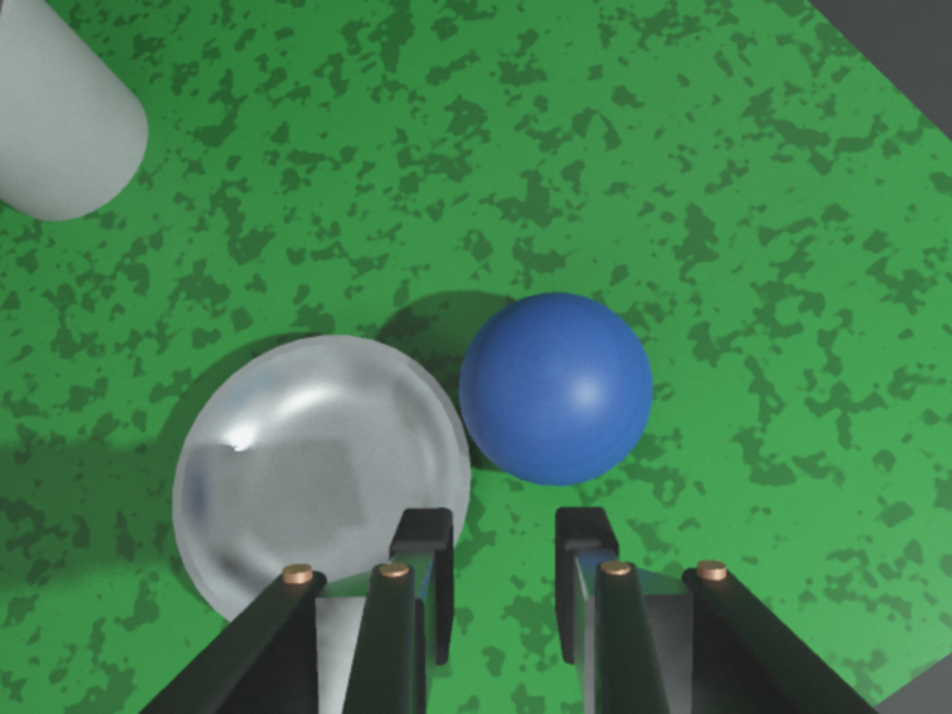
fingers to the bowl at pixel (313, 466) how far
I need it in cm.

roughly 12.4 centimeters

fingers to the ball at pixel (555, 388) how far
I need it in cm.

roughly 6.0 centimeters

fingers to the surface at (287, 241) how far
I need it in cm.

roughly 18.1 centimeters

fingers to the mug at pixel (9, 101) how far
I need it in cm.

roughly 22.5 centimeters

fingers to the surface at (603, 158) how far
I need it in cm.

roughly 17.5 centimeters

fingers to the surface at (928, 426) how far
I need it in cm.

roughly 15.6 centimeters

